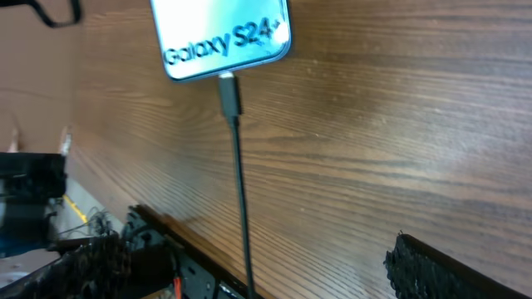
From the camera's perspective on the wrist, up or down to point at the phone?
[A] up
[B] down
[A]
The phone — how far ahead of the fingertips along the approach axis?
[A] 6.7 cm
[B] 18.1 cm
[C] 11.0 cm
[A]
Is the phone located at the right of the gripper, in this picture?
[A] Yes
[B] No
[B]
